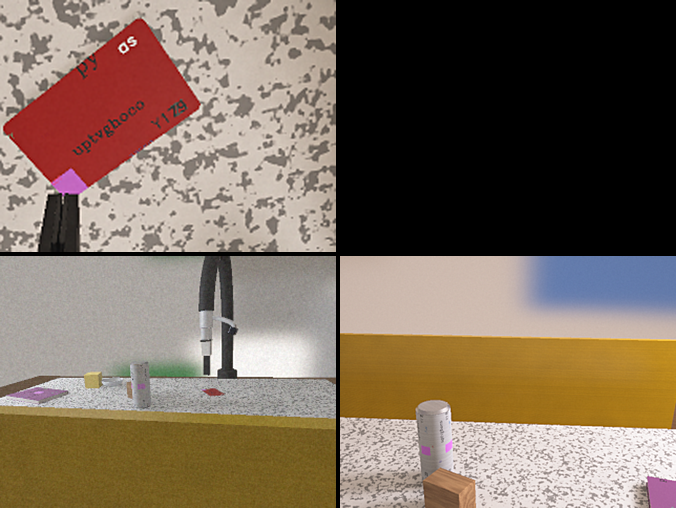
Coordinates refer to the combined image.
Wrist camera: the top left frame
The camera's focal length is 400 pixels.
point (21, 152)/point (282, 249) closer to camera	point (21, 152)
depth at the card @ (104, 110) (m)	0.196
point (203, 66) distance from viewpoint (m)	0.202
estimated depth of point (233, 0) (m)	0.196
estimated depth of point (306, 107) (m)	0.221
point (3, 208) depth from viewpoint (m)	0.200
